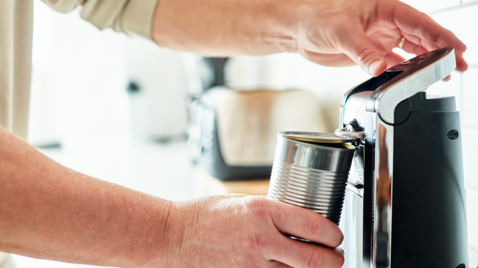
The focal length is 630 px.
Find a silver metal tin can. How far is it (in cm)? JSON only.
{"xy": [311, 172], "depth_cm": 58.1}
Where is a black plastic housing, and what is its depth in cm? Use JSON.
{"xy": [428, 186], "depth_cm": 63.1}
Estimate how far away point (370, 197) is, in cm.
62.7
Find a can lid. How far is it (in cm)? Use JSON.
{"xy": [316, 137], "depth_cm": 60.1}
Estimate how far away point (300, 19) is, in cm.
82.8
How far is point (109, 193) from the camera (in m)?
0.609
